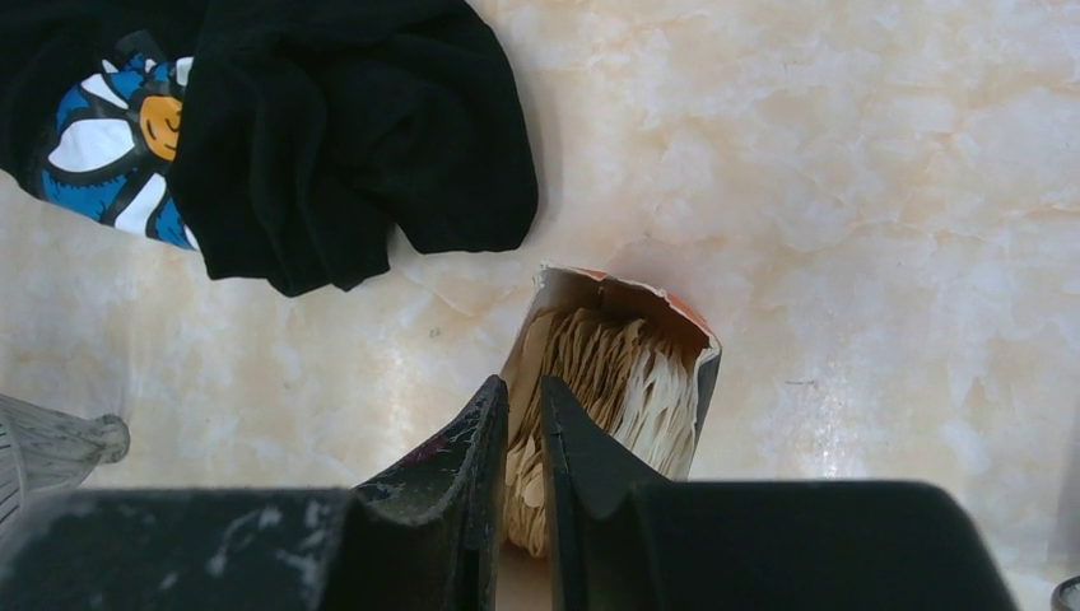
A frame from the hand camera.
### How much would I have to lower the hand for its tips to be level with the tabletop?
about 137 millimeters

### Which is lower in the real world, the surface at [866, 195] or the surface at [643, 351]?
the surface at [866, 195]

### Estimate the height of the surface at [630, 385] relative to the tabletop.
about 122 millimeters

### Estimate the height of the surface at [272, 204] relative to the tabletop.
about 72 millimeters

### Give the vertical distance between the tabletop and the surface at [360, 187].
about 42 millimeters

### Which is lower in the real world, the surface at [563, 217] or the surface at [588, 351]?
the surface at [563, 217]

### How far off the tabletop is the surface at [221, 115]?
about 88 millimeters

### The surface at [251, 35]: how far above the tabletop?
about 88 millimeters

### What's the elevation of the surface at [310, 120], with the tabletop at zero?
about 71 millimeters

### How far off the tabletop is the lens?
about 280 millimeters

